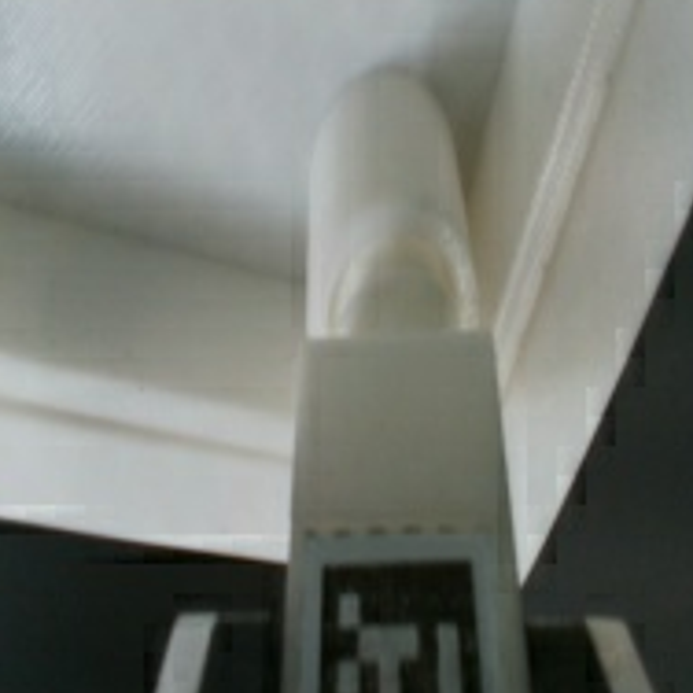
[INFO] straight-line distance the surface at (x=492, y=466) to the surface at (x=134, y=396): 7.5 cm
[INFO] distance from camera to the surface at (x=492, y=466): 7.5 cm
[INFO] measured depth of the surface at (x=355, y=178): 10.8 cm
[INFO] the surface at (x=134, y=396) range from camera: 11.9 cm
